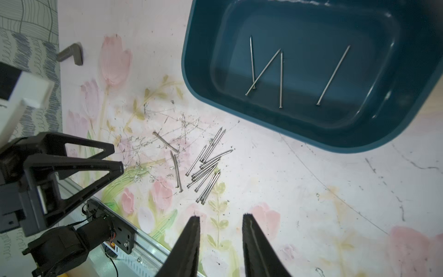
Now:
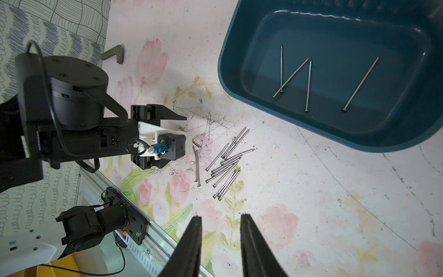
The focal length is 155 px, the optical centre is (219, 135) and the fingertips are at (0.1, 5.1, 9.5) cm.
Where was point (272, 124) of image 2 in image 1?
[248, 123]
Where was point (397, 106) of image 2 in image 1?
[369, 97]
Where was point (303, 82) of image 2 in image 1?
[275, 76]
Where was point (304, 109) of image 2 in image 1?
[278, 106]
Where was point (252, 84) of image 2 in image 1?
[224, 82]
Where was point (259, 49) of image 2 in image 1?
[227, 42]
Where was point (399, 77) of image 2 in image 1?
[370, 66]
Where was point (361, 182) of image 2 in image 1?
[337, 175]
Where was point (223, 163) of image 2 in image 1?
[203, 167]
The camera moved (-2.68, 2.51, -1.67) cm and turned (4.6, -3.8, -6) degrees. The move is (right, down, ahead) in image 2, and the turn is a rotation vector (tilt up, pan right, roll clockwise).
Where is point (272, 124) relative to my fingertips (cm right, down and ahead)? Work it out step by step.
Same point in image 1: (248, 123)
Lens distortion: small
With the camera's turn undone = (248, 123) rotated by (-4.6, 3.8, 6) degrees = (259, 139)
Disparity in y = 139 - 124 = 15 px
Pixels from centre = 139 - 135 = 4 px
Depth = (focal length * move down - pixels from centre * move ahead) / disparity = (155 * 2.51 - 4 * (-1.67)) / 15 = (389.05 - (-6.68)) / 15 = 395.73 / 15 = 26.4 cm
Right of the camera ~ 9.1 cm
Down from the camera ~ -1.7 cm
From the fingertips = (right, down, depth) - fingertips = (9.1, -1.7, 26.4) - (0.1, 5.1, 9.5) = (9.0, -6.8, 16.9) cm
Would closing now pinch that exact spot? no
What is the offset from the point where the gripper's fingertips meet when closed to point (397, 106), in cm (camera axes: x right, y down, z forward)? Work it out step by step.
Same point in image 1: (369, 97)
Lens distortion: small
With the camera's turn undone = (369, 97) rotated by (-4.6, 3.8, 6) degrees = (391, 125)
Disparity in y = 125 - 106 = 19 px
Pixels from centre = 125 - 135 = -10 px
Depth = (focal length * move down - pixels from centre * move ahead) / disparity = (155 * 2.51 - (-10) * (-1.67)) / 19 = (389.05 - 16.7) / 19 = 372.35 / 19 = 19.6 cm
Right of the camera ~ 22.5 cm
Down from the camera ~ -3.4 cm
From the fingertips = (right, down, depth) - fingertips = (22.5, -3.4, 19.6) - (0.1, 5.1, 9.5) = (22.4, -8.5, 10.1) cm
Would closing now pinch that exact spot? no
